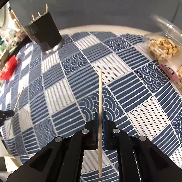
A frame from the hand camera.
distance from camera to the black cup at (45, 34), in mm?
about 228 mm

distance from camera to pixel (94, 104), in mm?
about 170 mm

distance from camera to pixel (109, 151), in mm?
about 126 mm

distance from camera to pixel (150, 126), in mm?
about 125 mm

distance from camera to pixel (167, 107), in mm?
about 128 mm

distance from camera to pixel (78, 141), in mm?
about 64 mm

